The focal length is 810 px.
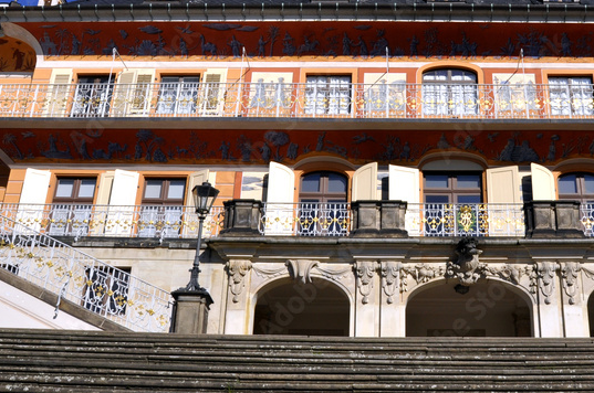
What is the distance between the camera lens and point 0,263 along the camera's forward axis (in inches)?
649

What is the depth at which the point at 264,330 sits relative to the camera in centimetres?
1979

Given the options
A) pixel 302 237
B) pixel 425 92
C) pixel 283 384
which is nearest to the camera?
pixel 283 384

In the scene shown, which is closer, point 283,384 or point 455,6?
point 283,384

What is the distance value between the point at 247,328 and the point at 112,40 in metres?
10.0

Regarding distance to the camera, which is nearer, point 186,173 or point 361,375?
point 361,375

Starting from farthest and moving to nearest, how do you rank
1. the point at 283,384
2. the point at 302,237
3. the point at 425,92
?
1. the point at 425,92
2. the point at 302,237
3. the point at 283,384

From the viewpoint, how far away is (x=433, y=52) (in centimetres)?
2221

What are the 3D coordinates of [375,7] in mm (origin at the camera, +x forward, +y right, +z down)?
(21717, 2133, -5176)

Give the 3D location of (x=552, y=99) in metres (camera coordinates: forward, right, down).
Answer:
(21.04, 6.83, -2.57)

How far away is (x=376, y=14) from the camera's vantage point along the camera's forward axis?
2187 centimetres

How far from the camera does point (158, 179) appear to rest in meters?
21.6

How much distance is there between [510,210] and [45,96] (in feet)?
41.7

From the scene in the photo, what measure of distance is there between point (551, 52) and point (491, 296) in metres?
7.68

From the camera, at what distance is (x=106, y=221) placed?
2023 cm

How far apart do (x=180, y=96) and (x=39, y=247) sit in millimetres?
6537

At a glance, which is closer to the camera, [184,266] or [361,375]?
[361,375]

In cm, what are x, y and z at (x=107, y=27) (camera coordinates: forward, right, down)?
(2307, -529, -478)

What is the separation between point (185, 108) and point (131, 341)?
1129cm

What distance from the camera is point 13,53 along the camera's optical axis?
82.1 feet

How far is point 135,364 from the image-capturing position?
9772 mm

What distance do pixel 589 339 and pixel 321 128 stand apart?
35.6ft

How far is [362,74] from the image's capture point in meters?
22.1
